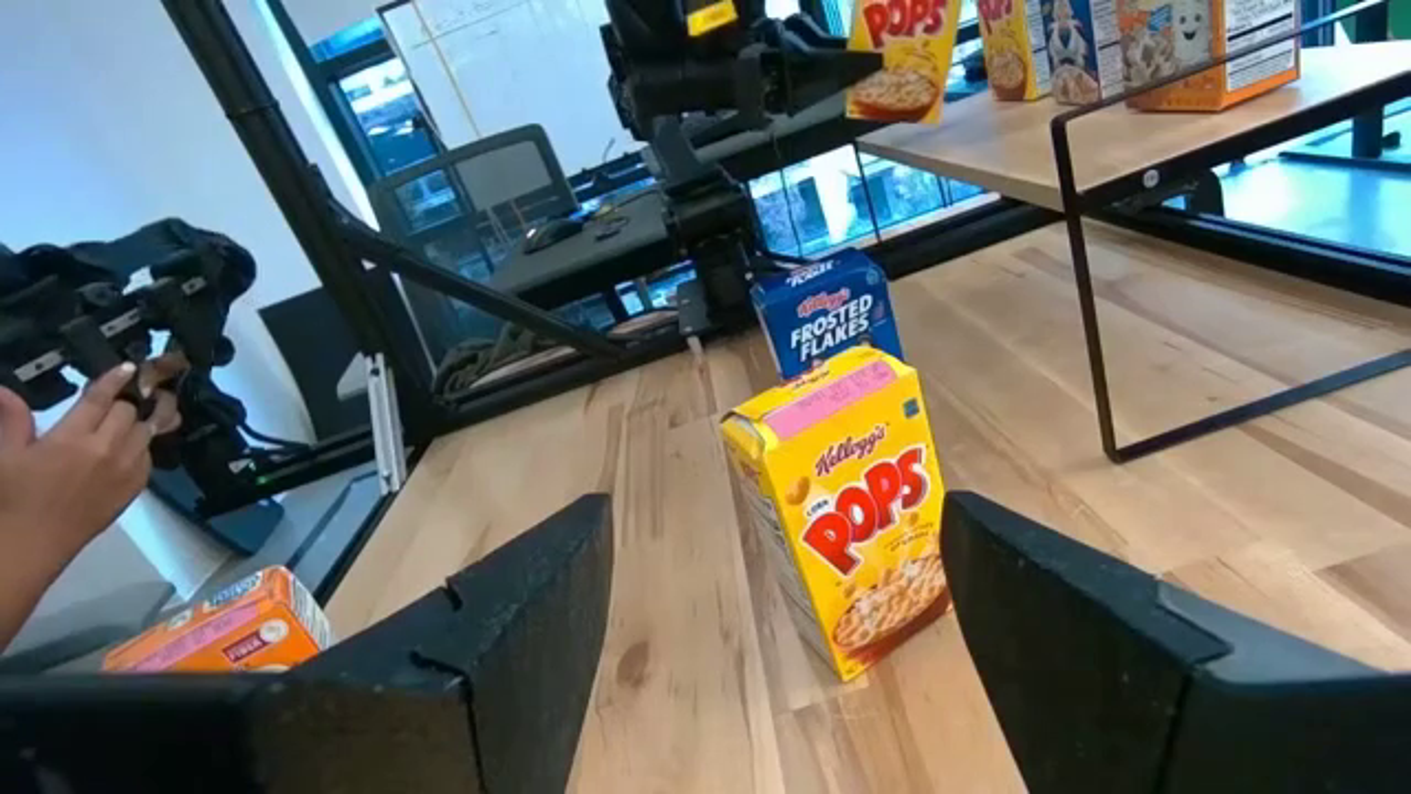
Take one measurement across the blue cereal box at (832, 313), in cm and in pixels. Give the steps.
Real size: about 7.3 cm
Edges: (766, 329), (886, 301)
Size in pixels = sqrt((886 - 766)^2 + (329 - 301)^2) = 123 px
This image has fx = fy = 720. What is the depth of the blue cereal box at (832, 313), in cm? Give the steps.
Distance from the camera = focal length * real size / size in pixels = 720 * 7.3 / 123 = 42.7 cm
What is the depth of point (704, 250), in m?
0.734
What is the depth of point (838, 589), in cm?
29.2
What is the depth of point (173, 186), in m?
3.013
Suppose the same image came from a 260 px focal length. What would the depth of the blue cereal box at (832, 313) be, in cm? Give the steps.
Distance from the camera = focal length * real size / size in pixels = 260 * 7.3 / 123 = 15.4 cm
